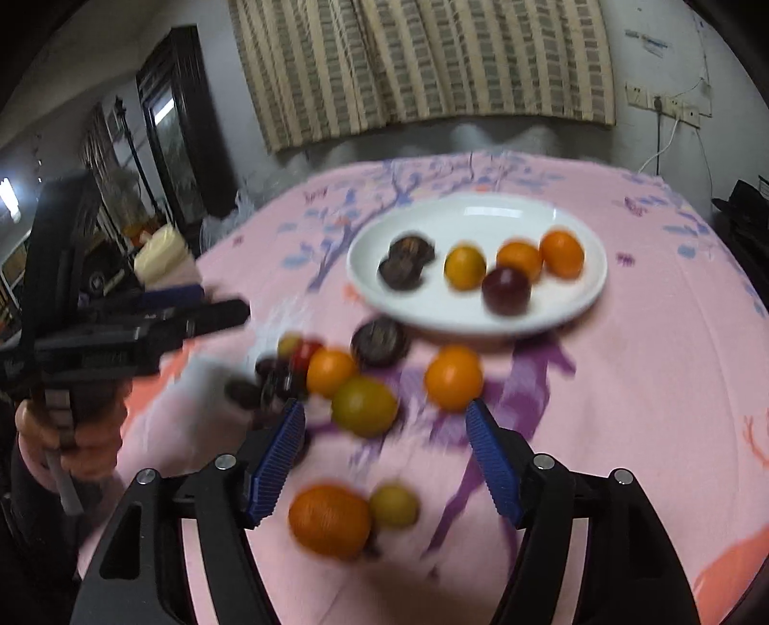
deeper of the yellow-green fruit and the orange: The yellow-green fruit
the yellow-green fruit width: 4.0cm
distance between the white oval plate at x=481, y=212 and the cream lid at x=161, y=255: 41.0cm
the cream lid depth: 28.1cm
